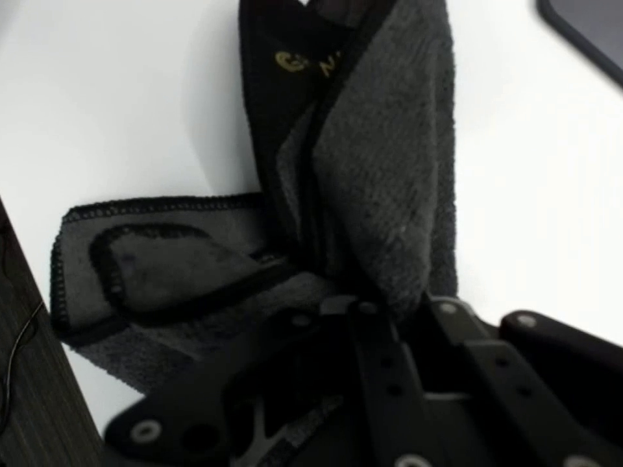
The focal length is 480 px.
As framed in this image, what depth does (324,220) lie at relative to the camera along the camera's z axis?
14.2 cm

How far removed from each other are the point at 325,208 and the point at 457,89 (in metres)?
0.099

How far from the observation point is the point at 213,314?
14.9cm

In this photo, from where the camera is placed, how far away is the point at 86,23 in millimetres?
199

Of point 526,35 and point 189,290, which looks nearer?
point 189,290

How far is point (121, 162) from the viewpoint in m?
0.193

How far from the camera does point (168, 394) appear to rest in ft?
0.303

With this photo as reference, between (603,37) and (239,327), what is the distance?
184 mm

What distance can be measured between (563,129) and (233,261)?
0.146 meters

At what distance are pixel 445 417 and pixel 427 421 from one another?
1.4 cm

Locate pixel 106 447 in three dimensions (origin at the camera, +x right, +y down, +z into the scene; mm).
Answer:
(-34, 35, 77)

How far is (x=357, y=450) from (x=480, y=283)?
12.6 centimetres

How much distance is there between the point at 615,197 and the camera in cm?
19.8

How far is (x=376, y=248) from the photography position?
0.410 feet

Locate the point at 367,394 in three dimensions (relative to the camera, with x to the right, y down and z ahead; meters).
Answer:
(0.010, 0.030, 0.088)

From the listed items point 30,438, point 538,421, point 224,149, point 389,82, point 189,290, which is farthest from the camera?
point 30,438

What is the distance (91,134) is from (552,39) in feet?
0.643

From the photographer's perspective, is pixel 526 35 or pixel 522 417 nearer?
pixel 522 417

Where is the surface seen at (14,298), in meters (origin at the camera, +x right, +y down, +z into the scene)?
(-0.590, 0.128, 0.921)

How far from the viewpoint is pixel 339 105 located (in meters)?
0.128

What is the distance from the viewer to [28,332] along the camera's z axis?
91.6cm

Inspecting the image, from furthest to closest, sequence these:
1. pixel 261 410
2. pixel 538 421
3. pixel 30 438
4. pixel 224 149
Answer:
pixel 30 438
pixel 224 149
pixel 261 410
pixel 538 421

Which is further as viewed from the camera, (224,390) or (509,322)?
(509,322)
